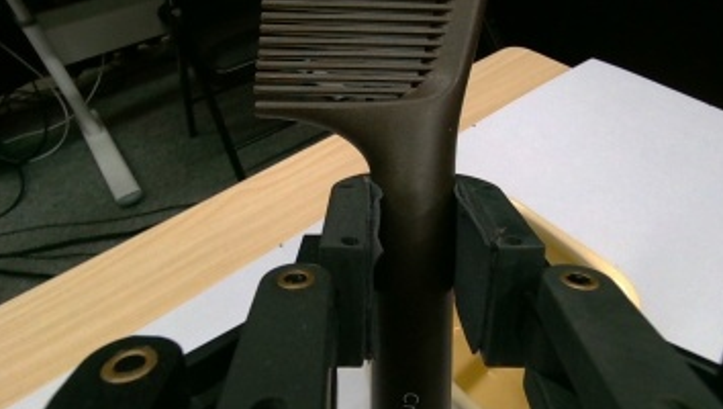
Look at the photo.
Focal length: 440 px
From where the picture was taken, the brown comb located at (x=413, y=160) is about 0.097 meters away.
From where the picture was taken, the surface at (x=256, y=228) is about 0.359 meters away.
From the look of it, the surface at (x=652, y=119) is 0.394 meters from the camera.
From the viewpoint of this photo, the surface at (x=184, y=133) is 1.480 meters away.
Between the surface at (x=605, y=311) and the surface at (x=581, y=93), the lens is nearest to the surface at (x=605, y=311).
distance from the surface at (x=256, y=228) to the brown comb located at (x=413, y=160) is roughly 0.280 meters
As the crow flies, the surface at (x=509, y=217) to the surface at (x=184, y=133) is 1.536 meters.
